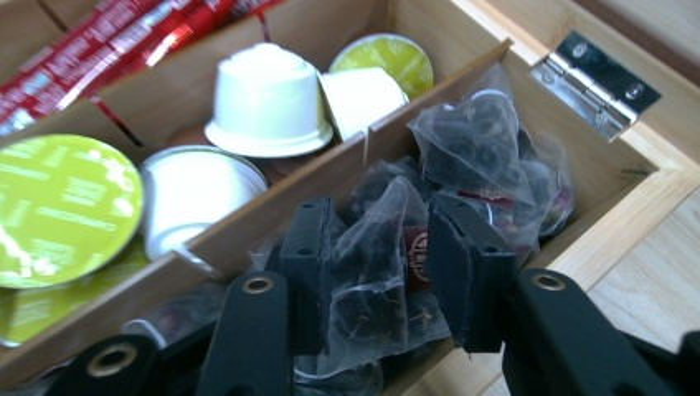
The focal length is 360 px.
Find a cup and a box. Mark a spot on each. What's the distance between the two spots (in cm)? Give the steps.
Cup: pixel (268, 124), depth ≈ 13.4 cm
Box: pixel (634, 170), depth ≈ 12.3 cm
Gap in the image plane ≈ 13.0 cm
Depth gap = 13.4 - 12.3 = 1.1 cm
Distance = √(gap in the image plane² + depth gap²) = √(13.0² + 1.1²) = 13.0 cm
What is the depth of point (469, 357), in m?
0.092
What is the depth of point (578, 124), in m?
0.131
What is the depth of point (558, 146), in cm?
14.0
